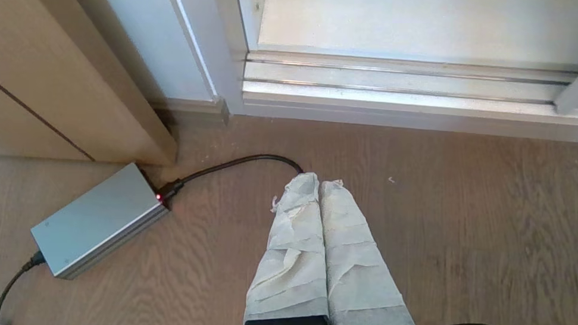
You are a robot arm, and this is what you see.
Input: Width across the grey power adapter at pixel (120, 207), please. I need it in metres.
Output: About 0.109 metres.
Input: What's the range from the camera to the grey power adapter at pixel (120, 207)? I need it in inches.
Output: About 26.5 inches.
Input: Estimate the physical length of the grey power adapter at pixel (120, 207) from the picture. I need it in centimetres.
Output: About 21.2 centimetres.
